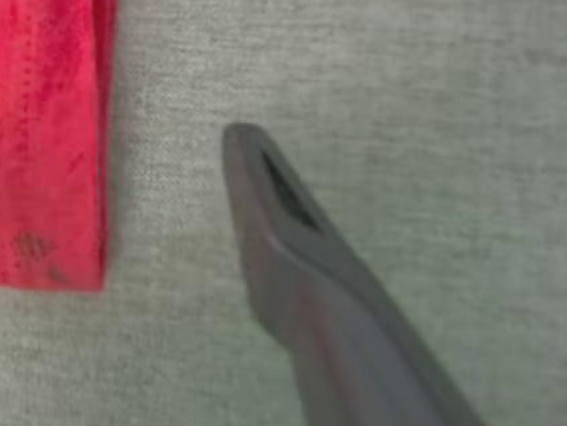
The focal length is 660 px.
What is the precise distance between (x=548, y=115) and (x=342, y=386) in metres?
0.09

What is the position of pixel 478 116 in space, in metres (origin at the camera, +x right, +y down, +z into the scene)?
(0.036, -0.019, 0.140)

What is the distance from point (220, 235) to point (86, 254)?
27mm

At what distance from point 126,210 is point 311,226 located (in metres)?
0.05

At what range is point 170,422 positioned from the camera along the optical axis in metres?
0.14

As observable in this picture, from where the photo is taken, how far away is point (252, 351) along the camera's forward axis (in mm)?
139

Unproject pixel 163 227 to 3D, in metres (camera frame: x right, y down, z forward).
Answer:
(-0.024, 0.003, 0.134)

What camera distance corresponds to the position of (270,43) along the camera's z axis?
5.26 inches

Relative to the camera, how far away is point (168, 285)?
0.444 ft

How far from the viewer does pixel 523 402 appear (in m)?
0.14

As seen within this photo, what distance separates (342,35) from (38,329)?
8.6cm

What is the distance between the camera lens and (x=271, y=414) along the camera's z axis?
14.1 centimetres

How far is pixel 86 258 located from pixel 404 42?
0.248 feet

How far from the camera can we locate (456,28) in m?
0.14

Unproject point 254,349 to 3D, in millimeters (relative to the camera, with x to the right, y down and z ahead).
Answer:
(-6, 27, 138)

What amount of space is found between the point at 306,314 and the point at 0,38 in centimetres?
7.8

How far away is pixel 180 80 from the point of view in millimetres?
132

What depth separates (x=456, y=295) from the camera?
14.2cm
